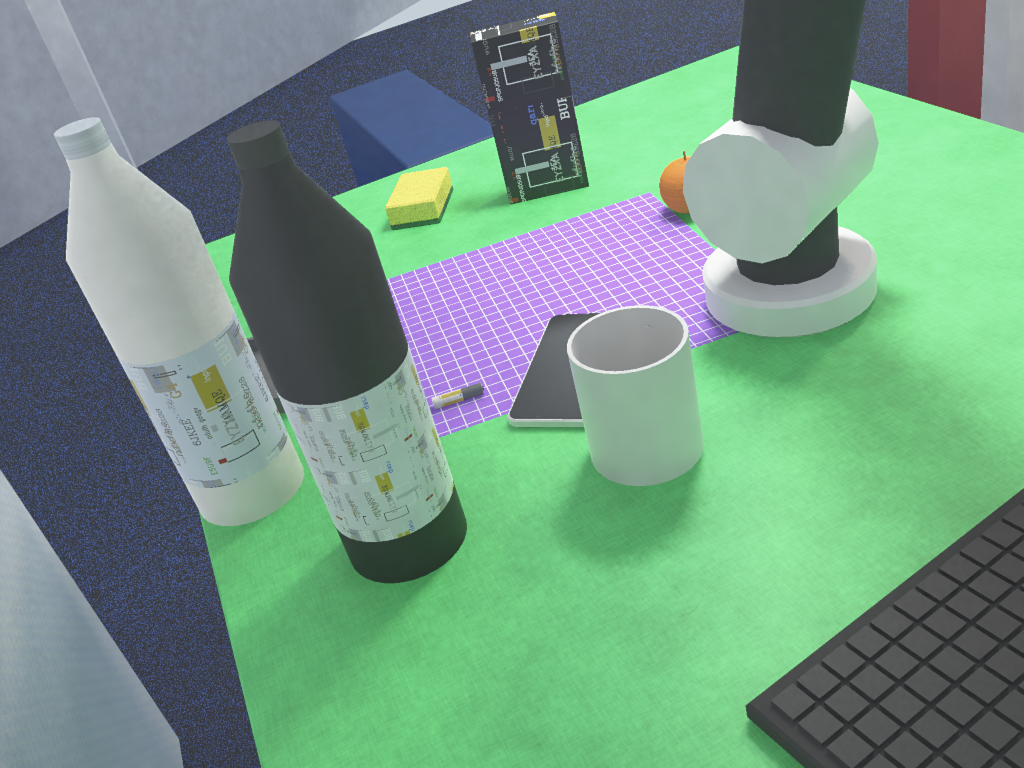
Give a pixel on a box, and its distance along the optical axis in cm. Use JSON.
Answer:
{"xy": [530, 107], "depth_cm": 109.0}

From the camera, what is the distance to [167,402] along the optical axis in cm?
70.8

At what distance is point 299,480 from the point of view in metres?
0.797

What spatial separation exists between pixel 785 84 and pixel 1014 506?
1.079 feet

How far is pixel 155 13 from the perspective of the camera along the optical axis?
4.176m

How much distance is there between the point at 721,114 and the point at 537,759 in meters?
0.912

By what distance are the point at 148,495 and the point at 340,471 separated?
5.703 feet

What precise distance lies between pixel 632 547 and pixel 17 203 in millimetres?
3777

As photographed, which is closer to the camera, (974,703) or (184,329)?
(974,703)

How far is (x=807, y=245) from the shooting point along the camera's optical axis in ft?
2.616

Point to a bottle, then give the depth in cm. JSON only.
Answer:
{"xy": [175, 333], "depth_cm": 68.0}

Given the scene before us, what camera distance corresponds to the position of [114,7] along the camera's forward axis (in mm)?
4014

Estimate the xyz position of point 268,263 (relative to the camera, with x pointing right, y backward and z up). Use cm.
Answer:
(-13.6, -55.3, 6.7)

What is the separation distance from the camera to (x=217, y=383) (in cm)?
71.1

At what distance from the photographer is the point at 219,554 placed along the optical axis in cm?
75.0

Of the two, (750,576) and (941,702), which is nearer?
(941,702)

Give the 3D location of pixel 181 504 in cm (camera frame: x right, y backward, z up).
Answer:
(-71.6, -215.3, -26.1)

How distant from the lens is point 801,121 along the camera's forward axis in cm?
73.0

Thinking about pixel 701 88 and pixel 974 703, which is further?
pixel 701 88
